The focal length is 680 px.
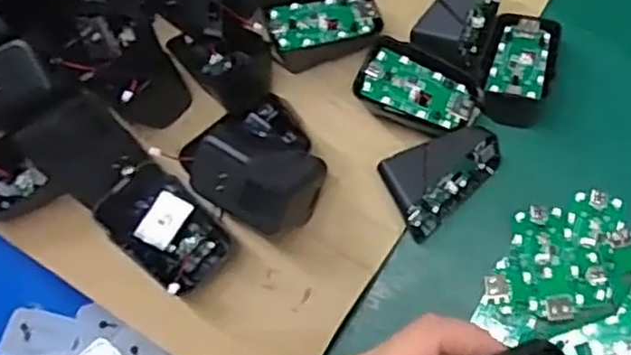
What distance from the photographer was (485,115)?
1.335 ft

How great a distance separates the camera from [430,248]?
1.279 feet

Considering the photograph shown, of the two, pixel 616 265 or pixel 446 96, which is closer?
pixel 616 265

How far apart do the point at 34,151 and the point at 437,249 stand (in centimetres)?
23.3

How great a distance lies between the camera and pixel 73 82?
0.442 meters

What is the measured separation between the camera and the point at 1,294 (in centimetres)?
76.3

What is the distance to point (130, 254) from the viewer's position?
0.407 metres

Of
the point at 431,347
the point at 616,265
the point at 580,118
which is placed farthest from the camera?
the point at 580,118

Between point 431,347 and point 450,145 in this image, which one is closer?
point 431,347

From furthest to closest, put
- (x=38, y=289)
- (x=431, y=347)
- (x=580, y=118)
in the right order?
(x=38, y=289) → (x=580, y=118) → (x=431, y=347)

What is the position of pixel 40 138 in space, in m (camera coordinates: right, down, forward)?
(-0.147, -0.024, 0.427)

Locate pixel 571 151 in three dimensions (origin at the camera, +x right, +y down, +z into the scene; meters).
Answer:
(0.153, -0.015, 0.385)

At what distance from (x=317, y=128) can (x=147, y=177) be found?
9.9 centimetres

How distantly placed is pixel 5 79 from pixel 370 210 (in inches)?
8.51

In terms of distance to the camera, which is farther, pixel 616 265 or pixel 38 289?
pixel 38 289

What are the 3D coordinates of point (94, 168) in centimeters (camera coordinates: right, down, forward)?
(-11.6, -0.7, 41.7)

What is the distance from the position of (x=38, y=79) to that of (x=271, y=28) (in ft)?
0.429

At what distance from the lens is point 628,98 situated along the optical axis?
38.2 cm

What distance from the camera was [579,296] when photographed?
347 millimetres

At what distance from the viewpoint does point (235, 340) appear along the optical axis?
0.406 metres

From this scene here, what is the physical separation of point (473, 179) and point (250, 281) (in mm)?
138

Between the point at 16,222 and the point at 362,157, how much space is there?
0.676 feet

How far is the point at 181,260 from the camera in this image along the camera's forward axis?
41.3 cm
